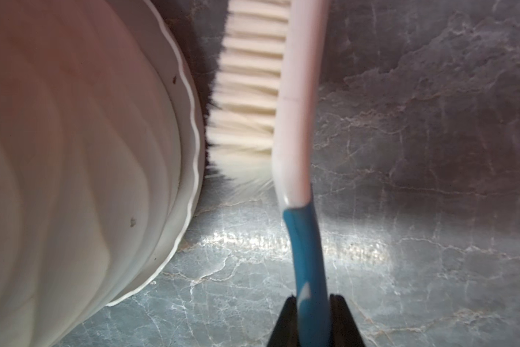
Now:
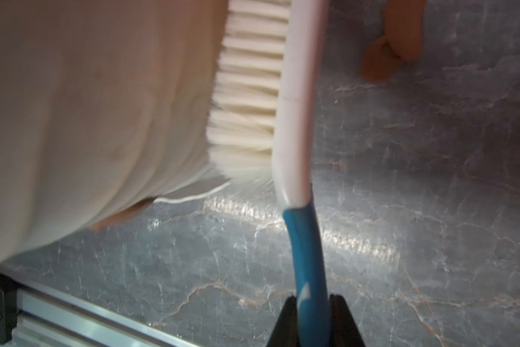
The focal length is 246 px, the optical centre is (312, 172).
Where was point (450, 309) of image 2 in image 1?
[410, 335]
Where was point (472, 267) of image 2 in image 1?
[423, 285]
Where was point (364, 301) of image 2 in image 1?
hidden
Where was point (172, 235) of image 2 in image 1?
[106, 308]
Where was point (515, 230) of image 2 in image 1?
[458, 237]
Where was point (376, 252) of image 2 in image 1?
hidden
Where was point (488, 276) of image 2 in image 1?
[441, 291]
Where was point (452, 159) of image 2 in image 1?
[376, 173]
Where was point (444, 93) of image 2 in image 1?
[351, 104]
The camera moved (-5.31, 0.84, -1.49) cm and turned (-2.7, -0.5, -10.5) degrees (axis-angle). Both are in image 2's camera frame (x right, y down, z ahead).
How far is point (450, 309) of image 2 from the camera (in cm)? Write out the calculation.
In image 1: (410, 335)
Lens distortion: small, but non-square pixels can throw off triangulation
Estimated depth ~ 17.8 cm
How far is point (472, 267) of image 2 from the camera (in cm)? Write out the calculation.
In image 1: (423, 285)
Lens distortion: small, but non-square pixels can throw off triangulation
Estimated depth ~ 17.0 cm
